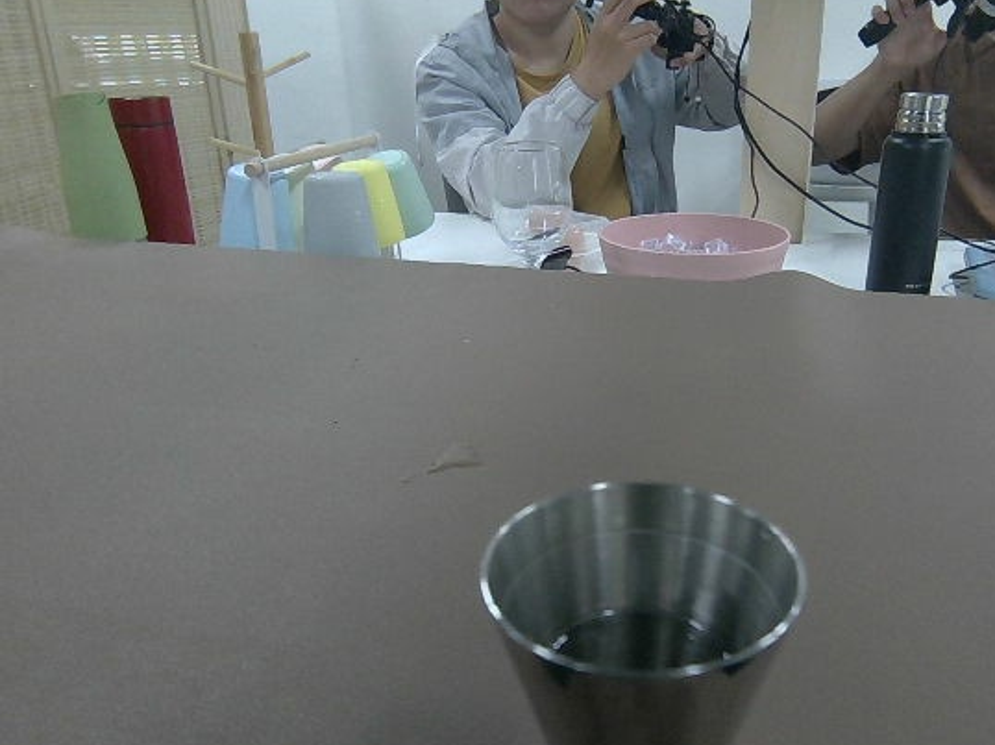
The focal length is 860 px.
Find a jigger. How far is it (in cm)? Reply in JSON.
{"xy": [642, 599], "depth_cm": 15.1}
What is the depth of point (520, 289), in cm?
67.1
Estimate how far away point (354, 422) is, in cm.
44.7
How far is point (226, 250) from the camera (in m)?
0.792
